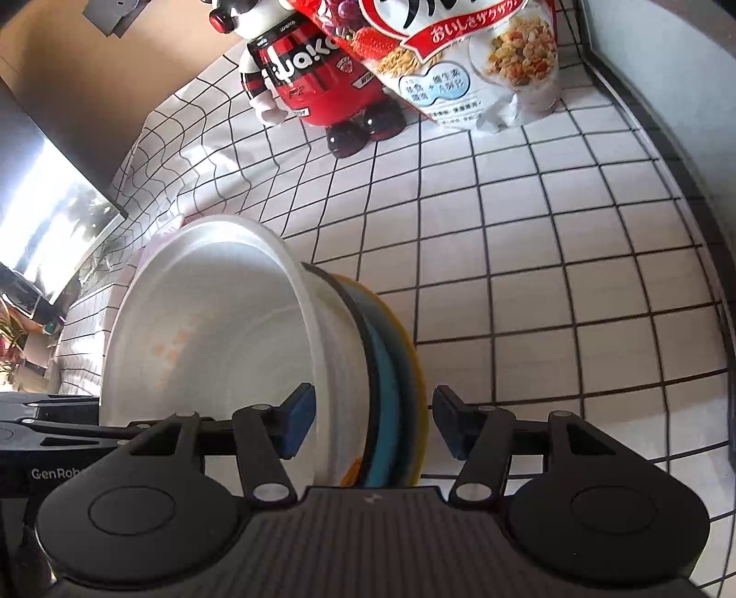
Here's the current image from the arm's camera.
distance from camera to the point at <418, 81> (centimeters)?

Around 22.2 cm.

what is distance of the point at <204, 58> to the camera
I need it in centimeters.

31.3 cm, roughly.

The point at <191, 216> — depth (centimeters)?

The point at <191, 216> sits about 44.8 cm away.

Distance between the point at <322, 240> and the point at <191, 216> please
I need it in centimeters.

Best guess: 28.5 cm.

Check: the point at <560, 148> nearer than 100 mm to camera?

Nope

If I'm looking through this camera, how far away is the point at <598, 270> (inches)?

6.6 in or so.

